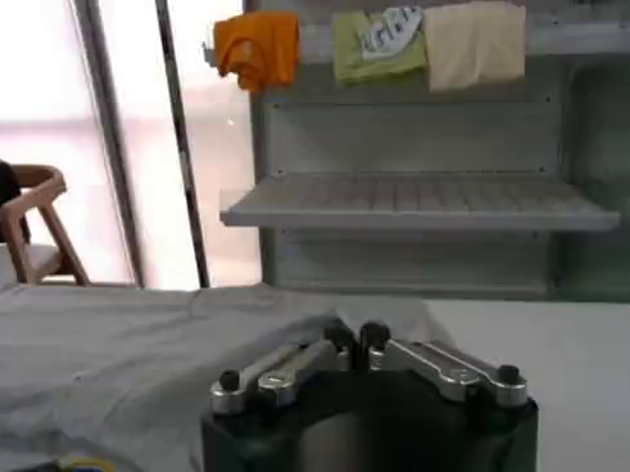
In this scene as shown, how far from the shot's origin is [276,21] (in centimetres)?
88.9

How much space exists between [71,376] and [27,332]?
11.4 centimetres

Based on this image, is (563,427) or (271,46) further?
(271,46)

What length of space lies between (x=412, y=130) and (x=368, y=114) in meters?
0.14

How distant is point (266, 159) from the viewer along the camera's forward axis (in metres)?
1.36

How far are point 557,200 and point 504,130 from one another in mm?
302

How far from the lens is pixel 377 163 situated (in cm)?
128.9

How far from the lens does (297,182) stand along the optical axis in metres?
1.25

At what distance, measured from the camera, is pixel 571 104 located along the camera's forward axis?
111.1 centimetres

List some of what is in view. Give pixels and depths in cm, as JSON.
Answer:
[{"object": "grey cloth", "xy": [84, 361], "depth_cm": 38.7}]

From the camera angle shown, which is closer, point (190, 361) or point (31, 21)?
point (190, 361)

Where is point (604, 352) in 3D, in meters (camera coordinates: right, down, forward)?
(0.249, 0.100, 0.344)

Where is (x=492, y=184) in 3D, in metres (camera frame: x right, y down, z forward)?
(0.479, -0.140, 1.119)

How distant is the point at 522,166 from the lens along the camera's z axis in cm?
119.6

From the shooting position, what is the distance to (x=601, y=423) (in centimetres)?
27.2

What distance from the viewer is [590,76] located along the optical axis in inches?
42.29

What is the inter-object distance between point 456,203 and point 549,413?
75.2 cm

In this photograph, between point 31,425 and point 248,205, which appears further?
point 248,205
